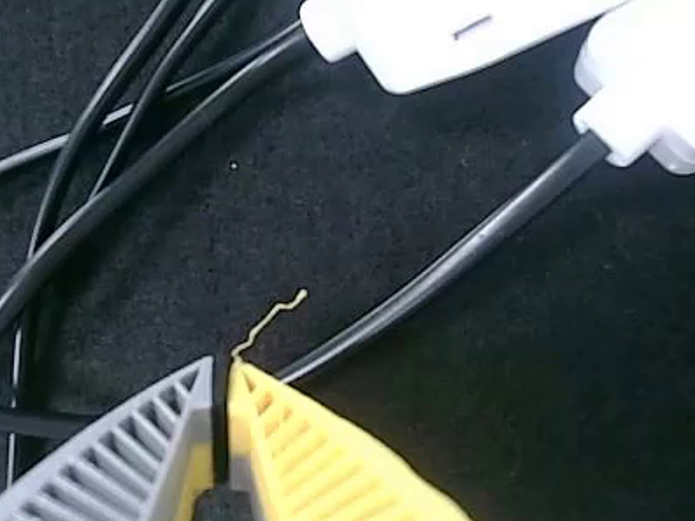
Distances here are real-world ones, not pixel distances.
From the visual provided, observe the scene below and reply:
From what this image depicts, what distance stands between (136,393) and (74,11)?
3.14 inches

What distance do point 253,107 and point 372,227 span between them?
3.3cm

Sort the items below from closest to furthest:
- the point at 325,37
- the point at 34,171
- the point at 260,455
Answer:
the point at 260,455
the point at 325,37
the point at 34,171

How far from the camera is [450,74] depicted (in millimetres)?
132

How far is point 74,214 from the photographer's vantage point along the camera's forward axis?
0.150 m

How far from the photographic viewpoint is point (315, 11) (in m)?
0.135

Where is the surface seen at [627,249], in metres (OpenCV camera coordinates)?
(0.048, -0.002, 0.144)

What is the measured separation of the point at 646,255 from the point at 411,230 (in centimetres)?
4.0

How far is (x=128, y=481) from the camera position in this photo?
0.096 metres

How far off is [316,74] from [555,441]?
0.259 feet

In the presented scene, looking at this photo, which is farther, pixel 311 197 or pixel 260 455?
pixel 311 197

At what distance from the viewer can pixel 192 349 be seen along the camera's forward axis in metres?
0.148

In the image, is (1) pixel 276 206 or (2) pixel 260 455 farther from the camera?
(1) pixel 276 206

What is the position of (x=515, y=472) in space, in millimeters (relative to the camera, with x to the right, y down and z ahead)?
(28, 36, 140)

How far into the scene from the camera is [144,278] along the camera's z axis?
0.494 ft

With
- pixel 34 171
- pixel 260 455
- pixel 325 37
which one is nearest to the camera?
pixel 260 455

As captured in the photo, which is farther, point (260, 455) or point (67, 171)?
point (67, 171)

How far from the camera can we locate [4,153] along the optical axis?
0.516 feet

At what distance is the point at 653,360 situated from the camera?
141mm

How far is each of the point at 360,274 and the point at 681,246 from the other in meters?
0.054

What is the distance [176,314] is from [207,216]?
0.065ft

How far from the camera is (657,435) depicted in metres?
0.140

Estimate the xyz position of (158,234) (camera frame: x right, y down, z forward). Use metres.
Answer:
(-0.036, -0.005, 0.152)
